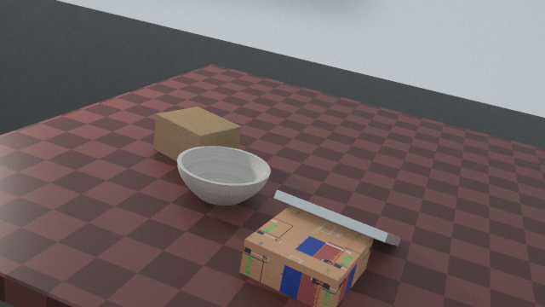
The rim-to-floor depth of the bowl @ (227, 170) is 1.5 inches.
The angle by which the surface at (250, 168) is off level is 62°.
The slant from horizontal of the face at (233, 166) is 56°.
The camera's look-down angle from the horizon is 22°.
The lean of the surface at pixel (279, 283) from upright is 0°.
